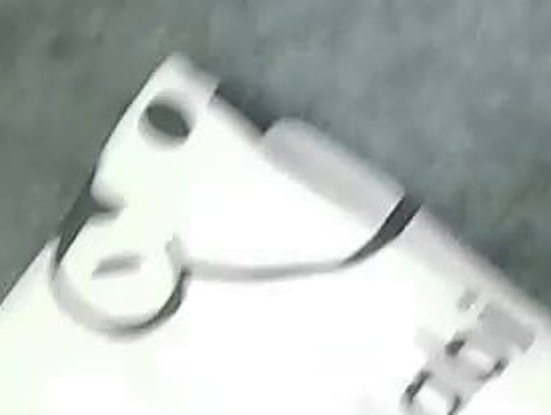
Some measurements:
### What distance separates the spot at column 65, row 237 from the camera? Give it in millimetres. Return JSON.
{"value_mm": 191}

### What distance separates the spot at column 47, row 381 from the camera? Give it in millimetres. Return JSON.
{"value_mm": 190}

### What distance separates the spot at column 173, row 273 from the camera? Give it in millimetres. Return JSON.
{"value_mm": 189}

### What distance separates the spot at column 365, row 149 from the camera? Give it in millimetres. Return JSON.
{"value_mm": 200}

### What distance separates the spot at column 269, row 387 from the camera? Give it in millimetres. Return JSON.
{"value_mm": 191}

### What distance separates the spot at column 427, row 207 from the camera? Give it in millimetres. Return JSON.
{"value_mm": 200}

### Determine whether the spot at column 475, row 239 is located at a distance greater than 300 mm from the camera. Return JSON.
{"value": false}

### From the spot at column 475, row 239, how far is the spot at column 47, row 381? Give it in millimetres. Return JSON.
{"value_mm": 98}

